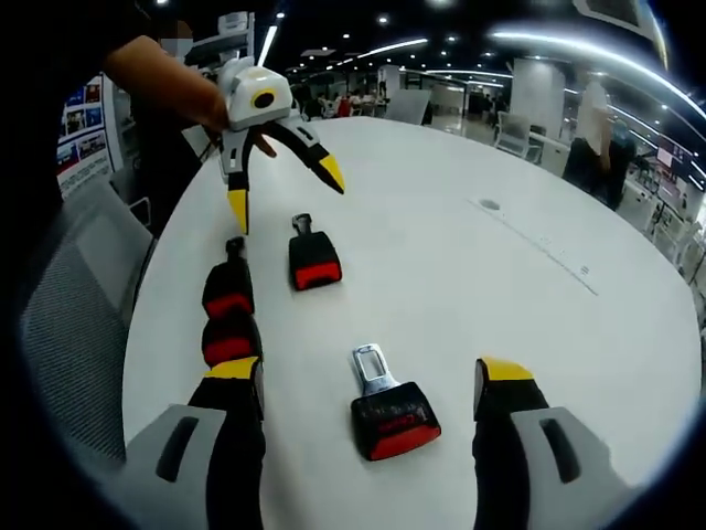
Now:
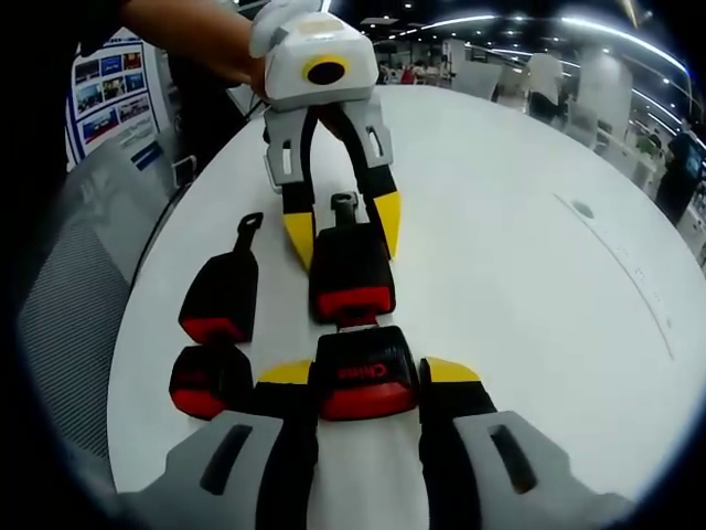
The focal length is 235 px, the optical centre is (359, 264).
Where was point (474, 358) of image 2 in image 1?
[403, 300]
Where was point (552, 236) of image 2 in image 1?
[460, 225]
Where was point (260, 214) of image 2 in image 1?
[241, 238]
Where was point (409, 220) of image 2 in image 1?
[350, 229]
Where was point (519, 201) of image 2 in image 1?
[433, 206]
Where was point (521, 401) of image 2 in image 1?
[443, 321]
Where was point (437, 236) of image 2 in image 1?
[370, 237]
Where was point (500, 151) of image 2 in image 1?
[422, 170]
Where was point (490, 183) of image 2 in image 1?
[410, 196]
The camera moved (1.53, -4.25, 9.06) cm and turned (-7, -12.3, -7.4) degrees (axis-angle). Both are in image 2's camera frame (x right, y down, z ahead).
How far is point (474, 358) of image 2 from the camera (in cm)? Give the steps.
Match in image 1: (403, 300)
Lens distortion: too large to triangulate
Estimated depth ≈ 12.6 cm
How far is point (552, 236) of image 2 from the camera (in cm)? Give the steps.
Match in image 1: (460, 225)
Lens distortion: too large to triangulate
Estimated depth ≈ 19.8 cm
